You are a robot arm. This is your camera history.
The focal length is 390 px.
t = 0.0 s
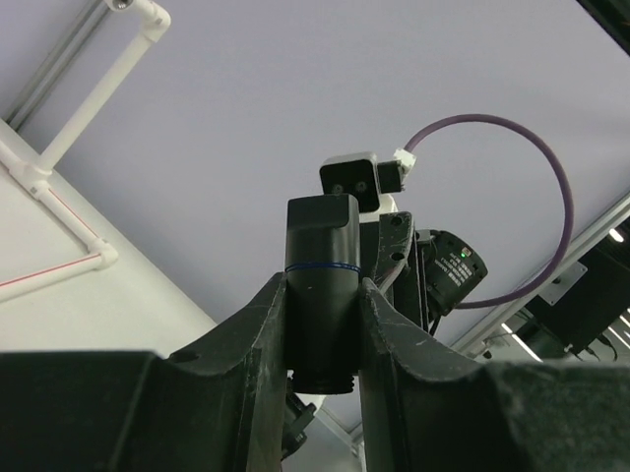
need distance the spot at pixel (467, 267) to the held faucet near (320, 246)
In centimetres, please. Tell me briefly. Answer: Just about 22.7 centimetres.
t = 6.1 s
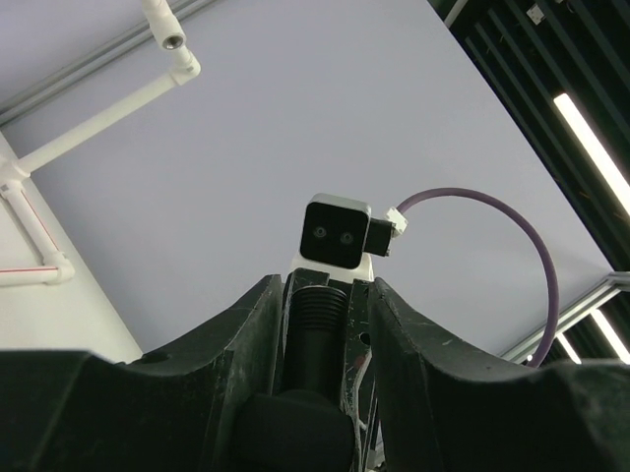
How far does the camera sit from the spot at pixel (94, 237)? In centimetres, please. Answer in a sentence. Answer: It's roughly 80.9 centimetres from the lens.
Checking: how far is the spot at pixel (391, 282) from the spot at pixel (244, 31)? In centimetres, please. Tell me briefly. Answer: Around 63.8 centimetres.
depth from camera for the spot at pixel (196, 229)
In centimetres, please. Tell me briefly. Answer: 81.8 centimetres, roughly.
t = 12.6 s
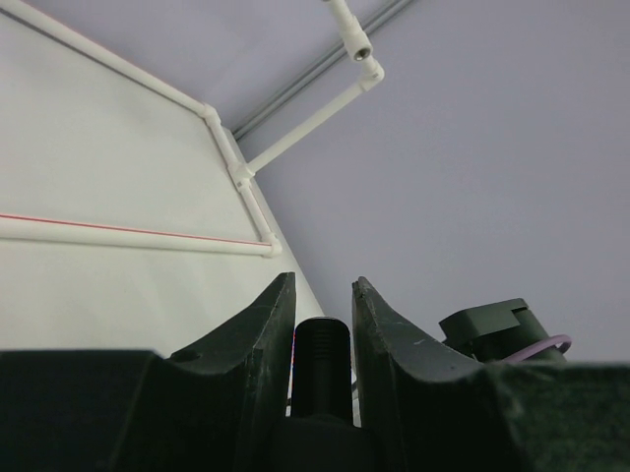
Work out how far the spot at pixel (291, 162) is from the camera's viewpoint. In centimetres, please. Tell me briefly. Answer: 101.4 centimetres or so.
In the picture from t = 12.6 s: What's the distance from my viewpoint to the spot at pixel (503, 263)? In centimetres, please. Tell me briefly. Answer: Approximately 79.1 centimetres.
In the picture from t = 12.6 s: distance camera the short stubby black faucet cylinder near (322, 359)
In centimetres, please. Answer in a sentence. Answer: The depth is 12.7 centimetres.
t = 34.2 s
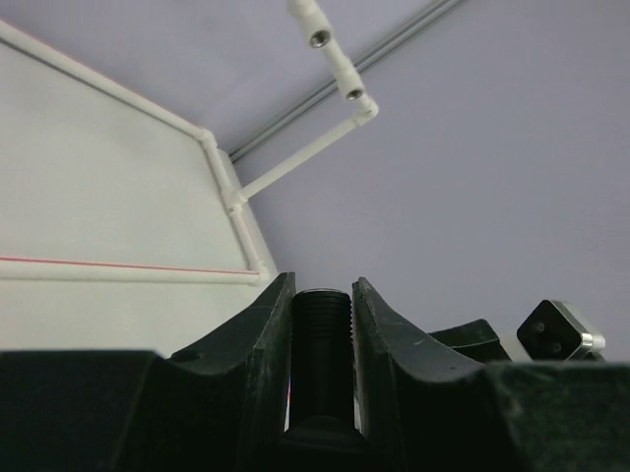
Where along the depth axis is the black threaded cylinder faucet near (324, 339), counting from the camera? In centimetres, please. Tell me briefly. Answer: Maybe 13.2 centimetres.
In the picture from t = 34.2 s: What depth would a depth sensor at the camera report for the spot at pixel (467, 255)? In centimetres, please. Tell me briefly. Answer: Maybe 81.8 centimetres.
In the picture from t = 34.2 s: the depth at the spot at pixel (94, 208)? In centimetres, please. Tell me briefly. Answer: Estimated at 53.9 centimetres.
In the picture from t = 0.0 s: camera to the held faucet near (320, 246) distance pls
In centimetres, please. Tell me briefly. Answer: Maybe 12.4 centimetres.
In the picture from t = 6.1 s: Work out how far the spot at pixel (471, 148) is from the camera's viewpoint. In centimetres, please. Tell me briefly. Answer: About 84.6 centimetres from the camera.
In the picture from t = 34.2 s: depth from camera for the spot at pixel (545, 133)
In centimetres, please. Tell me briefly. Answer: Somewhere near 78.5 centimetres.
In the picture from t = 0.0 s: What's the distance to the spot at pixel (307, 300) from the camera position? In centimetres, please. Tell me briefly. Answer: About 12.0 centimetres from the camera.
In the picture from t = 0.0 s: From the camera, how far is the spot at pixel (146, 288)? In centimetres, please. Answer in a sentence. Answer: It's about 72.3 centimetres away.
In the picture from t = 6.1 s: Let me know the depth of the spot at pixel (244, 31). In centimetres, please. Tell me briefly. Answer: Estimated at 84.3 centimetres.
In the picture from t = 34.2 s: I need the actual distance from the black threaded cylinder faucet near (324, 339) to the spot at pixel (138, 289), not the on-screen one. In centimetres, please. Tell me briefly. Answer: approx 47.3 centimetres
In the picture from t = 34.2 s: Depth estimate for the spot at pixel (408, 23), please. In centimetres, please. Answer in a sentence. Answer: The camera is 91.6 centimetres from the spot at pixel (408, 23).
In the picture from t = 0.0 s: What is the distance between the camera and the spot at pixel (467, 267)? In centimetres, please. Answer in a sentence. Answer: Its depth is about 31.6 centimetres.
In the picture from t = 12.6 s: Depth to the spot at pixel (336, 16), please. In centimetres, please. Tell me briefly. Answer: About 56.2 centimetres.
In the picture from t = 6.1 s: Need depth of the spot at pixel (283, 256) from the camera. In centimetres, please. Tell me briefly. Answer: About 82.2 centimetres.
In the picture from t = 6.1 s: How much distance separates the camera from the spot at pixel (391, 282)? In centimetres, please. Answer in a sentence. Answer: Its depth is about 82.8 centimetres.
